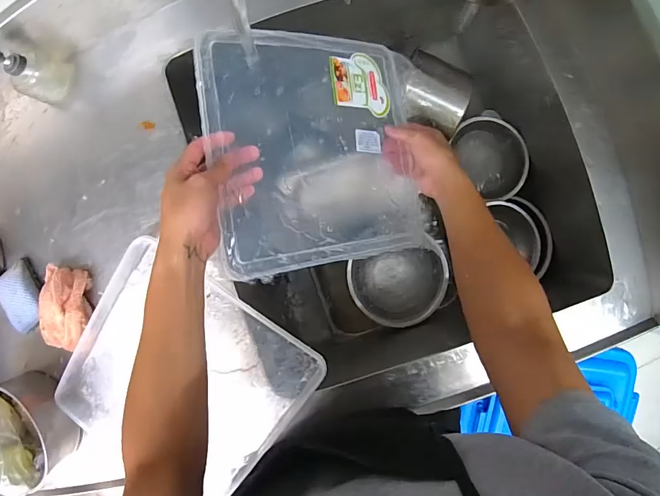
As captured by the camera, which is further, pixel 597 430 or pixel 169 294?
pixel 169 294

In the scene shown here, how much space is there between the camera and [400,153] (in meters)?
0.612

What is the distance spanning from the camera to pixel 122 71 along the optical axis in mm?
560

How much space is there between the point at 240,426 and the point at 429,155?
0.428 m

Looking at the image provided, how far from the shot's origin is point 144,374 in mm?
370

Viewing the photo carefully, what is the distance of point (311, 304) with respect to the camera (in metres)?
0.815

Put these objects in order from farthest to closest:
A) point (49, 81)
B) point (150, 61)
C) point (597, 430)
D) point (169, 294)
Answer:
point (150, 61)
point (49, 81)
point (169, 294)
point (597, 430)

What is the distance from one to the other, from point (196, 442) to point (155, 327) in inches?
4.55

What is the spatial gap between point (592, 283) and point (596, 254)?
0.057m

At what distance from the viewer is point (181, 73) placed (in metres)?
0.567

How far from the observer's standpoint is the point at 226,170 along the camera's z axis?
46.3 cm

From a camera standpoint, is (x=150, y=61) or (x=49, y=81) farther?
(x=150, y=61)

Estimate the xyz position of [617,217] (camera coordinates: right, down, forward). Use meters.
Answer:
(0.413, -0.059, 0.537)

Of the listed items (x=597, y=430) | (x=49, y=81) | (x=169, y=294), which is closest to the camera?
(x=597, y=430)

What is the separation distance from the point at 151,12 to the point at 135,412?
554mm

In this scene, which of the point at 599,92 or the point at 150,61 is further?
the point at 150,61

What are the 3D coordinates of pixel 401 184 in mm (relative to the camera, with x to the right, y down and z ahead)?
(100, -90, 616)

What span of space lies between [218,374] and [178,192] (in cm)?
26.8

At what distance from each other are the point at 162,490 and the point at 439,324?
0.563 meters

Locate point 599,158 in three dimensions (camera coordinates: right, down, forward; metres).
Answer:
(0.382, -0.140, 0.536)

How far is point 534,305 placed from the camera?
0.387m

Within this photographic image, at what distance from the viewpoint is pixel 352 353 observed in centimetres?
75.3

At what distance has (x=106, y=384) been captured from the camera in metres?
0.579
